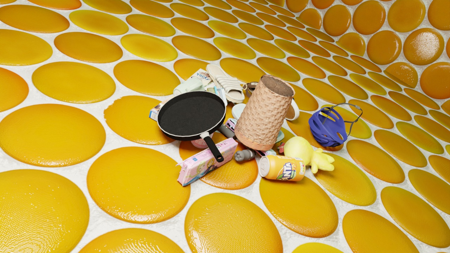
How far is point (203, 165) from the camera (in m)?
0.945
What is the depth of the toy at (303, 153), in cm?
117.4
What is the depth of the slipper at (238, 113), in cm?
123.1
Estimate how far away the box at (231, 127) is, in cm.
115.6
